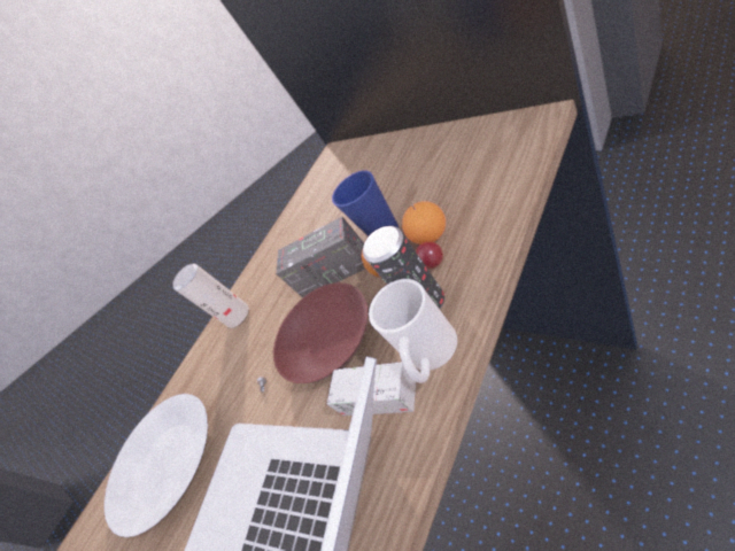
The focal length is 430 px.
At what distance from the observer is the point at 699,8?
1.919 meters

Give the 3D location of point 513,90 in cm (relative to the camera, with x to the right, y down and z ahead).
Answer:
(24.3, -30.8, 71.8)

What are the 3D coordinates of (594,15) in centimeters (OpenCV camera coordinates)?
(79.3, -91.0, 151.4)

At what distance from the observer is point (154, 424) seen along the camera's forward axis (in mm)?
727

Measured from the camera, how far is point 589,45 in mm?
1506

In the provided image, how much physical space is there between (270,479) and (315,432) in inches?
3.09

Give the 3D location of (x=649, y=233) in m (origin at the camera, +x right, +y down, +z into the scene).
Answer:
(0.922, -0.137, 1.415)

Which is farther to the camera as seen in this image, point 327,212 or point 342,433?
point 327,212

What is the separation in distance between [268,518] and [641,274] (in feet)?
4.313

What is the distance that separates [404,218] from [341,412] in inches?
11.31

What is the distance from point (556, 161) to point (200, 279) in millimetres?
593

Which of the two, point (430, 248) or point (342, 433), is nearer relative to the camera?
point (342, 433)

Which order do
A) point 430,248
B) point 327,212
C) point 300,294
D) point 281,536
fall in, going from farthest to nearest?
1. point 327,212
2. point 300,294
3. point 430,248
4. point 281,536

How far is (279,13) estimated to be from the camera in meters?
0.795

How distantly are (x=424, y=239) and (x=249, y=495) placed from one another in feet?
1.348

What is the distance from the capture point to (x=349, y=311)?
0.653m

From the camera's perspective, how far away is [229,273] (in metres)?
2.697

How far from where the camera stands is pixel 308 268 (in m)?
0.691

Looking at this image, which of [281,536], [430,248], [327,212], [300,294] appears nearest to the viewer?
[281,536]

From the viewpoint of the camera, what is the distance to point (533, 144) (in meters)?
0.673

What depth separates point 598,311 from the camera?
1.150 m

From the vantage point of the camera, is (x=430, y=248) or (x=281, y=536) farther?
(x=430, y=248)

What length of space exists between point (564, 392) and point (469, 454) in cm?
33.5
